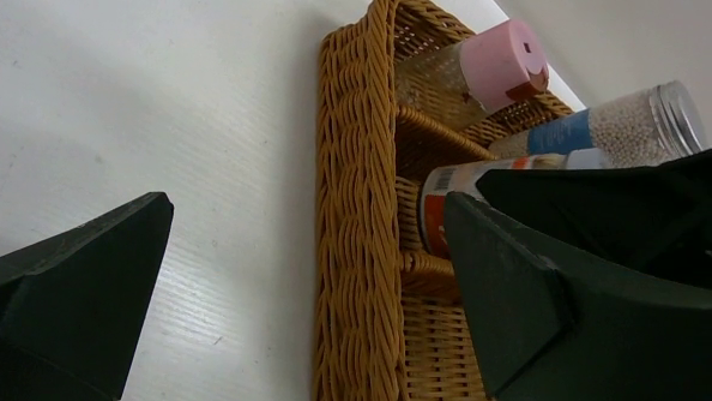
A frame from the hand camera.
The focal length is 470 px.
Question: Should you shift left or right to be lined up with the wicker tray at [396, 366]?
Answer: Right.

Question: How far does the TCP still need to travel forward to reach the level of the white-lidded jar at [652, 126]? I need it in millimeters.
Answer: 136 millimeters.

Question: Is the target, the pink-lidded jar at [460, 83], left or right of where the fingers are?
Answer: Right.

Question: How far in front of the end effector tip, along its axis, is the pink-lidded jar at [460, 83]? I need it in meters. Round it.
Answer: 0.13 meters.

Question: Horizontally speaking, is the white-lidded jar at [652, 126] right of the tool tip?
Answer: Yes.

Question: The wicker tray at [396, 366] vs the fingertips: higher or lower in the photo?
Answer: Lower.

